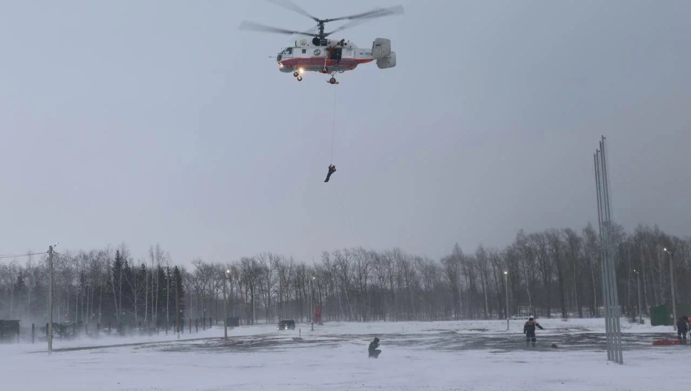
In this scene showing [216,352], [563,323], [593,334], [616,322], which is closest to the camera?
[616,322]

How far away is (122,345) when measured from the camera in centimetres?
5134

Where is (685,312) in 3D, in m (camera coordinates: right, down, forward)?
(31.29, 10.71, 59.84)

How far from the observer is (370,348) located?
1200 inches

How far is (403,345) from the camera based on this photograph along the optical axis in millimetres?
40750

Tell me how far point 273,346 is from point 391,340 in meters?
9.86

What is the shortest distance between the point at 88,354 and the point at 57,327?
2518 centimetres

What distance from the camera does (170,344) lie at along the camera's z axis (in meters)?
51.2

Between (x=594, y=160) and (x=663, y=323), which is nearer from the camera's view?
(x=594, y=160)

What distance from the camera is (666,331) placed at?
5162cm

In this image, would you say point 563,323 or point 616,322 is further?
point 563,323

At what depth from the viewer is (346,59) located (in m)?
28.8

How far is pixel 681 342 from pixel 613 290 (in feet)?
42.5

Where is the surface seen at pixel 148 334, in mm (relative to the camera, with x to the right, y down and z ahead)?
(-21348, 14988, 70438)

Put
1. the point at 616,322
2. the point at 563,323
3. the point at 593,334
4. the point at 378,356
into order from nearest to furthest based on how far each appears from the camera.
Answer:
1. the point at 616,322
2. the point at 378,356
3. the point at 593,334
4. the point at 563,323

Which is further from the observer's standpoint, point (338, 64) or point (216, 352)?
point (216, 352)

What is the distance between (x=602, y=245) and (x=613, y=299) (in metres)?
2.33

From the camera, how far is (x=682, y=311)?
197 ft

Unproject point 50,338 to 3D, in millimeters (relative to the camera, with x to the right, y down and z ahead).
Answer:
(-18564, 8962, 40969)

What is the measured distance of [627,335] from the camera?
156 ft

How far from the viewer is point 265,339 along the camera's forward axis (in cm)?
5619

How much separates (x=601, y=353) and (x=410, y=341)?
18236mm

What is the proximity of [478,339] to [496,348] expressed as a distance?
11.3m
